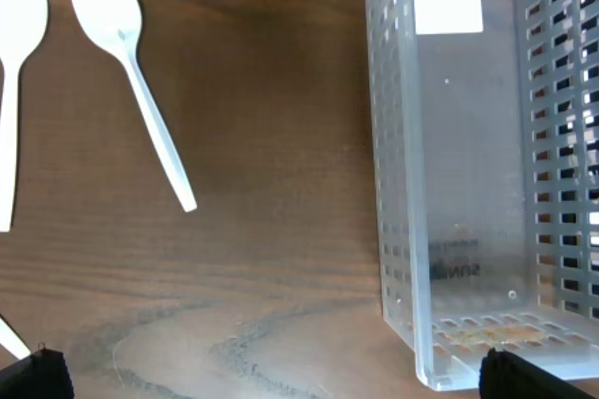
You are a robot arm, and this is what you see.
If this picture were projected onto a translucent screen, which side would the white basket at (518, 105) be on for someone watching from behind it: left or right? left
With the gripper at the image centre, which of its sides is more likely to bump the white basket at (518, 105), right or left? right
